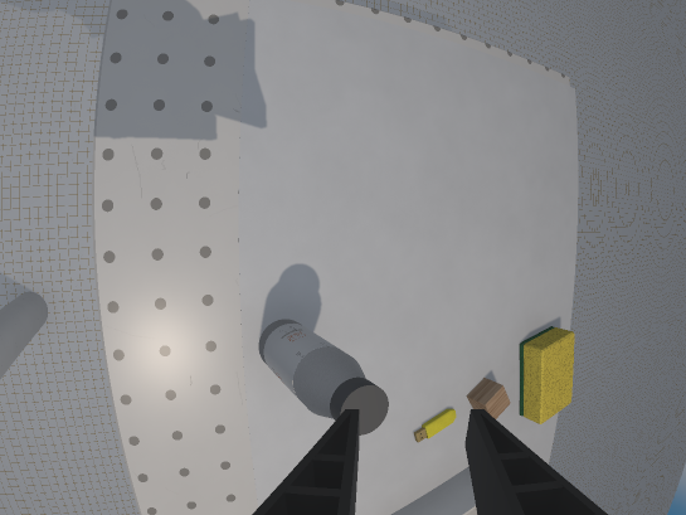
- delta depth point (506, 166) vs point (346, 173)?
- 8.4 cm
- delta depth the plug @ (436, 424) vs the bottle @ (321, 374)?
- 17.1 cm
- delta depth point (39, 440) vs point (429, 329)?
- 43.2 cm
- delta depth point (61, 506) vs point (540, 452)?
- 33.4 cm
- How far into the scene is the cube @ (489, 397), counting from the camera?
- 41.8 cm
